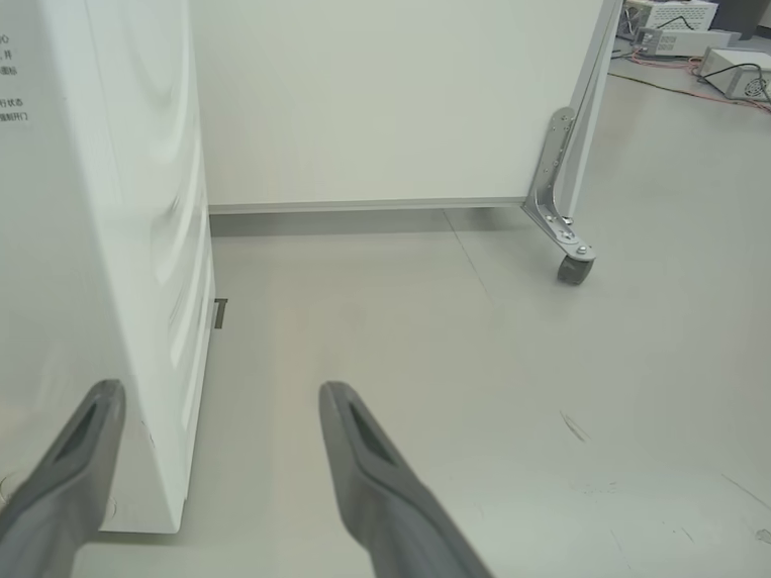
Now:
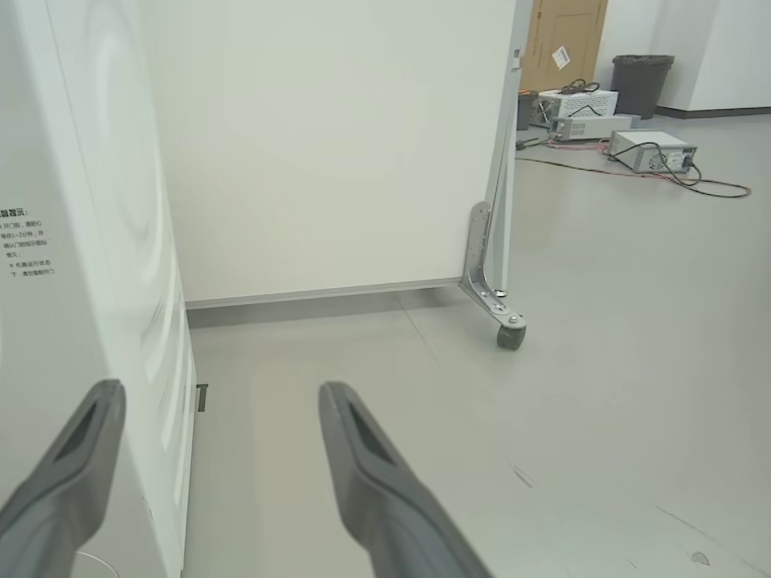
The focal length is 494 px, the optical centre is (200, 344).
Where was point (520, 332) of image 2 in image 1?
[587, 266]
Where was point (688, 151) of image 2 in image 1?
out of view
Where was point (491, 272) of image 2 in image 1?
[560, 193]
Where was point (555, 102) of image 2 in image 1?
[644, 10]
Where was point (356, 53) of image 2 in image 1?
out of view
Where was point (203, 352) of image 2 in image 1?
[225, 263]
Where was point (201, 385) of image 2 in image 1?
[220, 300]
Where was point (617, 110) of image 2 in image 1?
[714, 25]
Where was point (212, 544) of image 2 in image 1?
[220, 472]
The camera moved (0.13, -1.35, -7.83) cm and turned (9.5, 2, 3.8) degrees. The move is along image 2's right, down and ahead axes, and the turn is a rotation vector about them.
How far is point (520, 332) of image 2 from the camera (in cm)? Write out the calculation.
Match in image 1: (587, 266)
Lens distortion: too large to triangulate
Depth by eye ≈ 82.0 cm
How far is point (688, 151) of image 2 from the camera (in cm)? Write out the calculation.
Match in image 1: out of view, so can't triangulate
Depth by eye ≈ 146.2 cm
